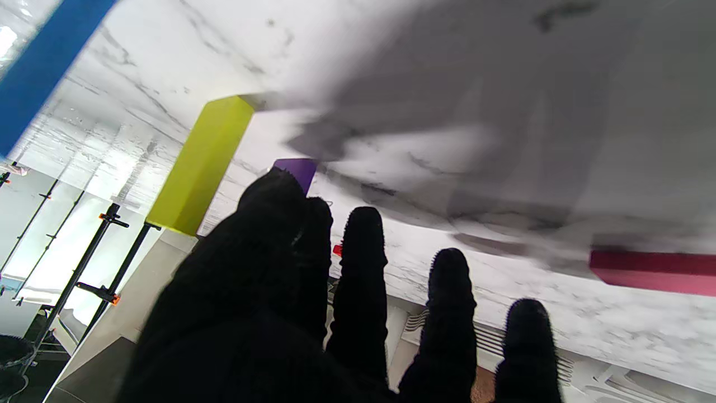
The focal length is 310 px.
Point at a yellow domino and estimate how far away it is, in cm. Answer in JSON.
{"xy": [202, 162], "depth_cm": 8.6}
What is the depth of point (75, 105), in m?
0.152
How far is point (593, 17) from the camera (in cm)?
4.0
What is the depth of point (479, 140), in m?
0.072
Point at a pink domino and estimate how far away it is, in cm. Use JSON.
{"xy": [654, 272], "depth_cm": 9.1}
